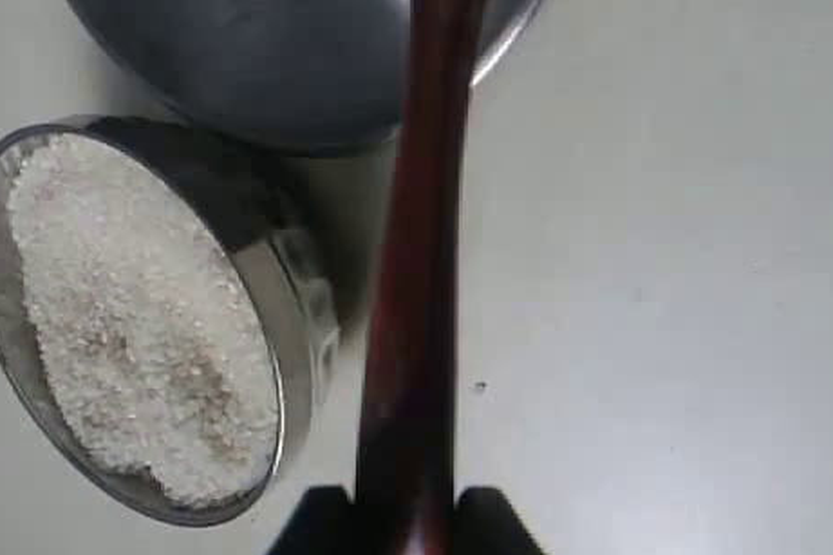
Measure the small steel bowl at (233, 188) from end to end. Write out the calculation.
Real size: about 12.7 cm
Endpoints: (74, 117), (246, 508)
Apparent size = sqrt((246 - 74)^2 + (508 - 117)^2) = 427 px
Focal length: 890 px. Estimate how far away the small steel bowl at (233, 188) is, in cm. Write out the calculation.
Distance = focal length * real size / apparent size = 890 * 12.7 / 427 = 26.5 cm
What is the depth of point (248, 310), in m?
0.24
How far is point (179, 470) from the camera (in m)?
0.30
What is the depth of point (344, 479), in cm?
35.0
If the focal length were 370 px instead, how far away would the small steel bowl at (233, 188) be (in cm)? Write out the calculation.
Distance = focal length * real size / apparent size = 370 * 12.7 / 427 = 11.0 cm
